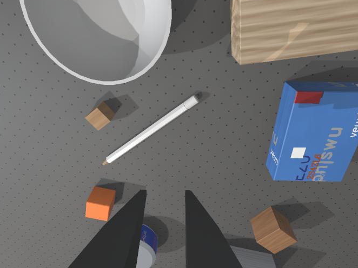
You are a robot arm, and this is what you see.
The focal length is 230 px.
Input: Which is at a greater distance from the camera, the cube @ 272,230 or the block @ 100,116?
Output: When the cube @ 272,230 and the block @ 100,116 are compared by camera distance, the farther is the cube.
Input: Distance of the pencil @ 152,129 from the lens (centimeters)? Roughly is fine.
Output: The estimated depth of the pencil @ 152,129 from the camera is 25 centimeters.
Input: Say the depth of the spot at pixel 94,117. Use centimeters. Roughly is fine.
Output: From the viewpoint of this photo, the spot at pixel 94,117 is 24 centimeters away.
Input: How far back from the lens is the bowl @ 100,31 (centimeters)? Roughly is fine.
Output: The depth of the bowl @ 100,31 is 21 centimeters.
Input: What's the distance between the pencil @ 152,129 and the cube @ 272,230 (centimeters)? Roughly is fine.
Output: The estimated distance from the cube @ 272,230 to the pencil @ 152,129 is 20 centimeters.
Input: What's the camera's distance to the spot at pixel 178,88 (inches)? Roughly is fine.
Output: Looking through the camera, the spot at pixel 178,88 is about 9 inches away.
